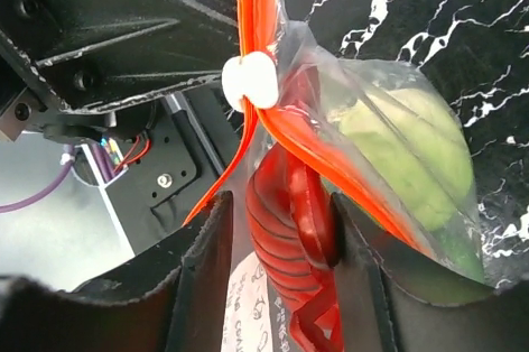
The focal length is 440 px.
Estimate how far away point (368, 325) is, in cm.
8.3
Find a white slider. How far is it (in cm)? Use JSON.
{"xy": [250, 74], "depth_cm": 12.4}
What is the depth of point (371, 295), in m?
0.08
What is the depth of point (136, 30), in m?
0.14
